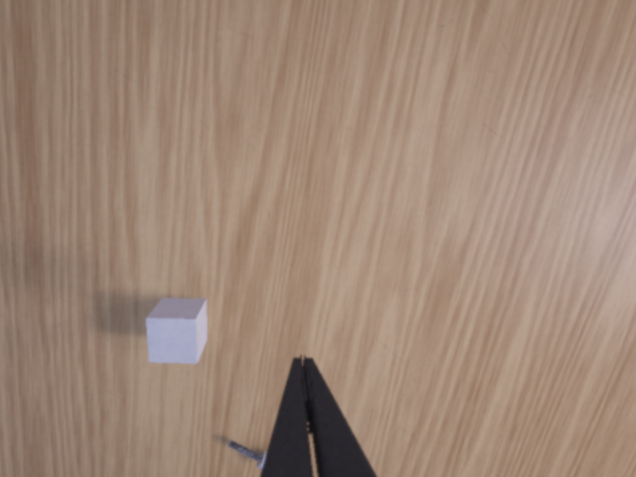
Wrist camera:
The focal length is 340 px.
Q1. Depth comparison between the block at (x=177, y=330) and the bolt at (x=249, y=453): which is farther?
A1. The bolt.

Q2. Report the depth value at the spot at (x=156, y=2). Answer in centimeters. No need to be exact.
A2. 15 centimeters.

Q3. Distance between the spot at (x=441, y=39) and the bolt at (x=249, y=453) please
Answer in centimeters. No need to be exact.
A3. 25 centimeters.

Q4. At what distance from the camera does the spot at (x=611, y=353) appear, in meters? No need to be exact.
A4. 0.22 meters.

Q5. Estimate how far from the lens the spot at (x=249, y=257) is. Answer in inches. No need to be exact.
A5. 7 inches.

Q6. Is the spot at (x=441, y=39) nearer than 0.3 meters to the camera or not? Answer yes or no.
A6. Yes.

